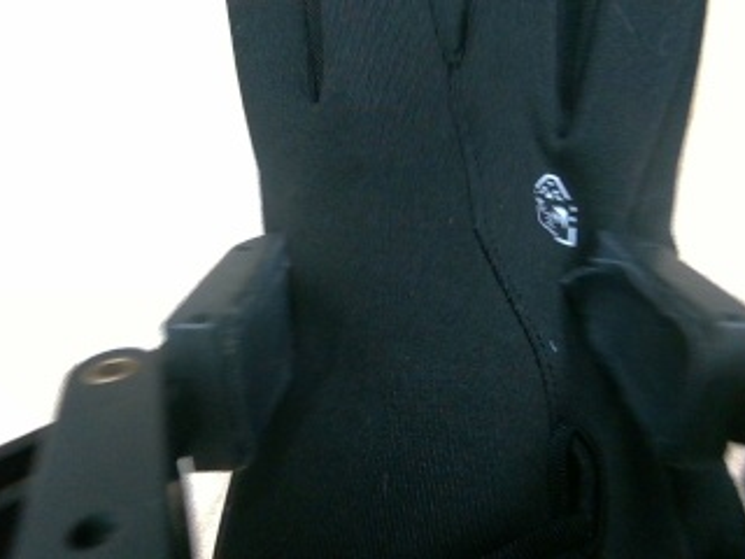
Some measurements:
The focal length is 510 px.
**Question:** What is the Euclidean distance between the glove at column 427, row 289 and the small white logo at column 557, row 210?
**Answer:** 3.5 centimeters or so.

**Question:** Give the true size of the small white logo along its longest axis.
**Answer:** I'd say 1.7 centimeters.

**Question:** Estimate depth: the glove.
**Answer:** I'd estimate 10.4 centimeters.

